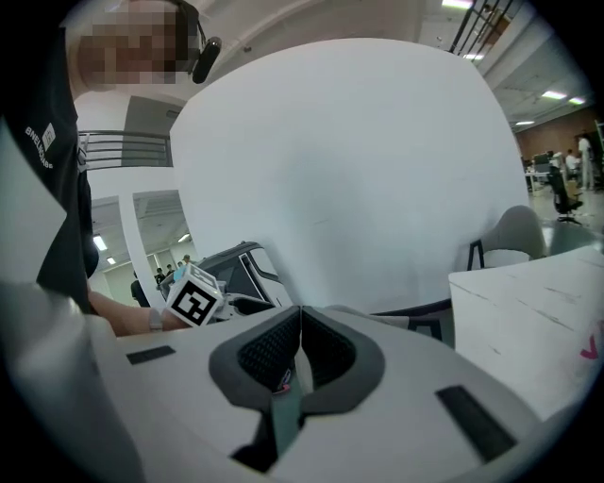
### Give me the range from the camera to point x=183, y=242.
Close to 448.6 centimetres.

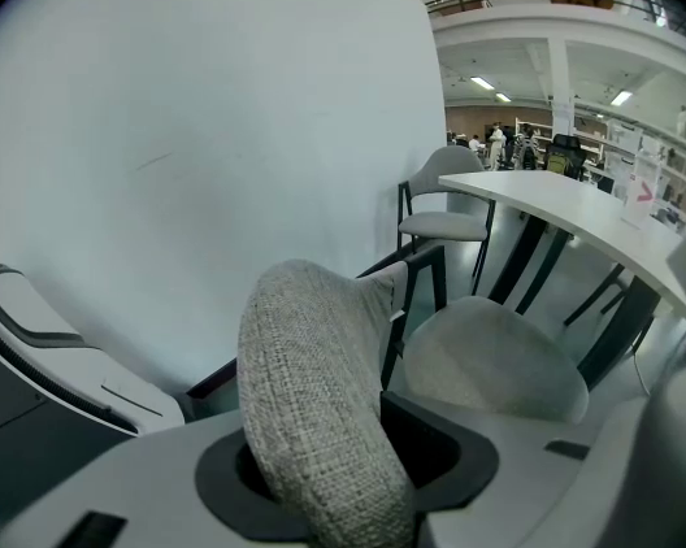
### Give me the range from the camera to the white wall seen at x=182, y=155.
Close to 50.7 centimetres.

